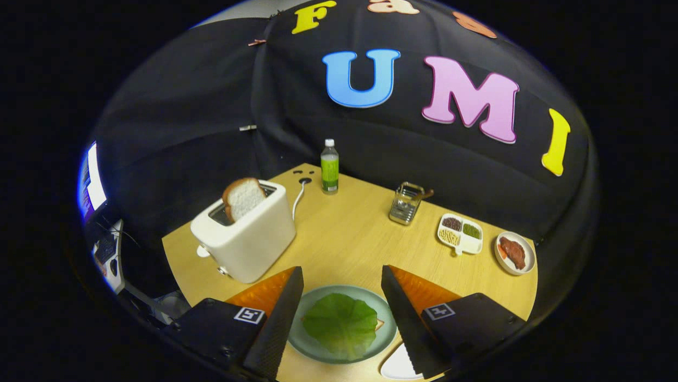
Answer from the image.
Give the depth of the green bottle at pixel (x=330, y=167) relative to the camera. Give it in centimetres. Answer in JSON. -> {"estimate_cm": 59.5}
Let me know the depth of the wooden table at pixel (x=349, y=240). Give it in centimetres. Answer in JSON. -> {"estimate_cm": 44.2}
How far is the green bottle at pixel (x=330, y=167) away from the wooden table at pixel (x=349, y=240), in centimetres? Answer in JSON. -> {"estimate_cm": 28.7}
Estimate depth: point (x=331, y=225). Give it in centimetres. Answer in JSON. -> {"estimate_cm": 49.4}
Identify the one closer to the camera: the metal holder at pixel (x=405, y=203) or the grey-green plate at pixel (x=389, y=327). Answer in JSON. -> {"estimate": "grey-green plate"}
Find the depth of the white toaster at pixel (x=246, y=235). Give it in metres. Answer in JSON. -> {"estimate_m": 0.268}
